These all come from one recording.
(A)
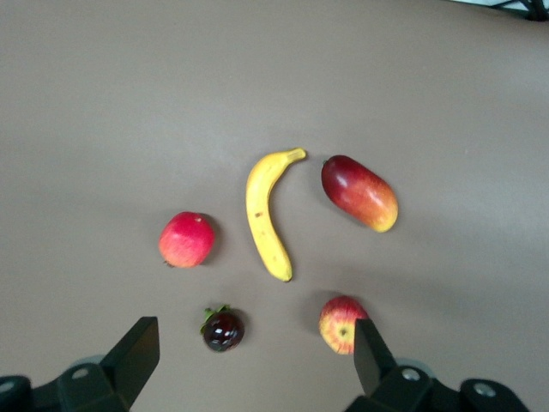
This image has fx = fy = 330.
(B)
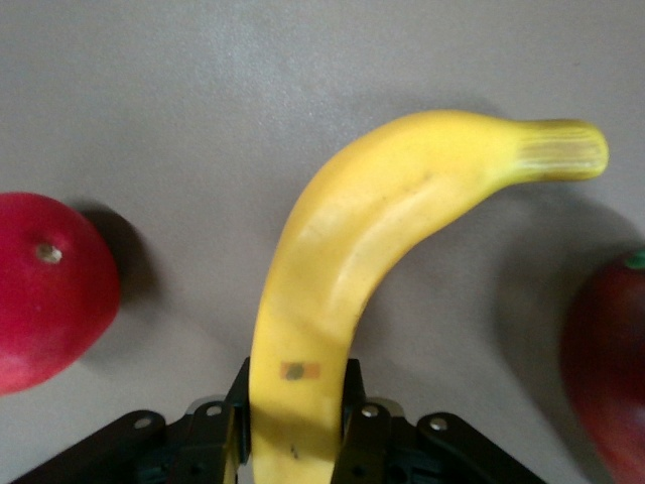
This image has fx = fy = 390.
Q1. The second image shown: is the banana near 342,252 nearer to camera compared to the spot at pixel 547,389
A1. yes

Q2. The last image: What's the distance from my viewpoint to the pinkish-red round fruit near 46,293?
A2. Roughly 0.133 meters from the viewpoint.

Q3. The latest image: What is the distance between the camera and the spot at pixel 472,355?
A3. Around 0.164 meters.

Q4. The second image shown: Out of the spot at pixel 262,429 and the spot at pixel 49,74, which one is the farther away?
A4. Looks like the spot at pixel 49,74.

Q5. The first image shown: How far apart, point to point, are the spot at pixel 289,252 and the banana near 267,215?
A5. About 0.073 meters.

